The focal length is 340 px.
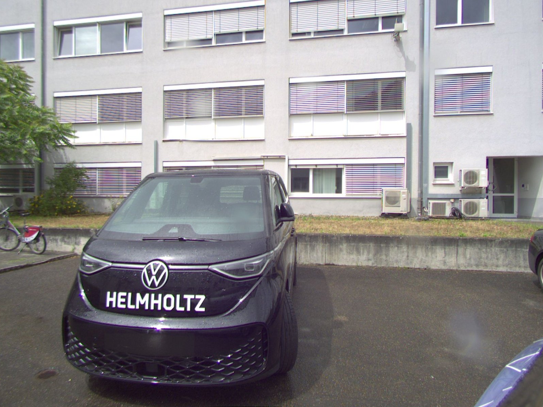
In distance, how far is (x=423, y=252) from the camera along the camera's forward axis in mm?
7439

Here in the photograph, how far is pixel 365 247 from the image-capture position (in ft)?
24.8

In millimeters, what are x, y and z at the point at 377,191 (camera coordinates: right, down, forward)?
(3914, -431, 12880)

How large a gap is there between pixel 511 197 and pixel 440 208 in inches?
186

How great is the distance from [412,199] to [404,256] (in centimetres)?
581

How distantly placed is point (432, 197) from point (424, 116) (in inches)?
111

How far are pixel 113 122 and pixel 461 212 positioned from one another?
1410 cm

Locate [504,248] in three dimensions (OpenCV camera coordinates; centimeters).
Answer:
(474, 87, 728)

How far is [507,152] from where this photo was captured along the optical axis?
12.4 metres

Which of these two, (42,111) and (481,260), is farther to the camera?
(42,111)

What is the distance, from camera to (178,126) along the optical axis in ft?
45.4

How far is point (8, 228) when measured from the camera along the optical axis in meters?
8.03

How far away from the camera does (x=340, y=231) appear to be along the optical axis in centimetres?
807

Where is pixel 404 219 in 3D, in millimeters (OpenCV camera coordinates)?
(4377, 520, 11543)

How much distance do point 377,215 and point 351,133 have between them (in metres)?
3.11

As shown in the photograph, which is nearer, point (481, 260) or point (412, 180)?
point (481, 260)

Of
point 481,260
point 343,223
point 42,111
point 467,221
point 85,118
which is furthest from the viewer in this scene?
point 85,118

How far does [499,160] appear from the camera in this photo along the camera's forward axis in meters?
15.5

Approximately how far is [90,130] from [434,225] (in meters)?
13.8

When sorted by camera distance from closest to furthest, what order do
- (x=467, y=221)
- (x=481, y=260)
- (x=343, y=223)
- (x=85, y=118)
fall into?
(x=481, y=260) < (x=343, y=223) < (x=467, y=221) < (x=85, y=118)

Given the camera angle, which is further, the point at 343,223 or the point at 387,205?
the point at 387,205

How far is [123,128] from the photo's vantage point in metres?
14.1

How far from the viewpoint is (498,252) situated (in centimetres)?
729
